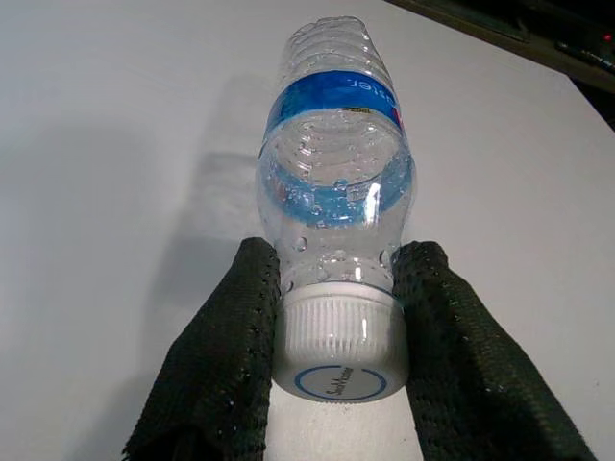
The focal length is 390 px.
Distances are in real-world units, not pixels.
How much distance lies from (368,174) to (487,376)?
0.062 m

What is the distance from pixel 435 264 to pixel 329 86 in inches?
2.71

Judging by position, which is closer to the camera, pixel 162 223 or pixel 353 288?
pixel 353 288

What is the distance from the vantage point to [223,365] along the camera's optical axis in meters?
0.061

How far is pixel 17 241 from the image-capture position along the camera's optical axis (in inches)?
5.88

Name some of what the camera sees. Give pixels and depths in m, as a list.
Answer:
- bottle (336, 172): 0.108 m

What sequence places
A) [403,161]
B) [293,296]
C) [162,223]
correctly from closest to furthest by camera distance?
[293,296]
[403,161]
[162,223]

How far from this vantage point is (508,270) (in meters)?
0.231

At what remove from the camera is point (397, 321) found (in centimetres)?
8.2

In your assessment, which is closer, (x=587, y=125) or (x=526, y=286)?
(x=526, y=286)

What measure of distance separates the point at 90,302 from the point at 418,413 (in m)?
0.123

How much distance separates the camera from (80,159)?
18.4 cm

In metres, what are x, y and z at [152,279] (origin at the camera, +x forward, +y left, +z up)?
(0.157, 0.064, -0.022)

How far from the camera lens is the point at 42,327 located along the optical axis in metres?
0.133

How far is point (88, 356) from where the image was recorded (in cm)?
13.2

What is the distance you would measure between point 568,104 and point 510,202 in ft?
0.934

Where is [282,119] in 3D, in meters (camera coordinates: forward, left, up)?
(0.122, 0.008, 0.034)

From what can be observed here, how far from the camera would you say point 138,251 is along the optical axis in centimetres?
16.4
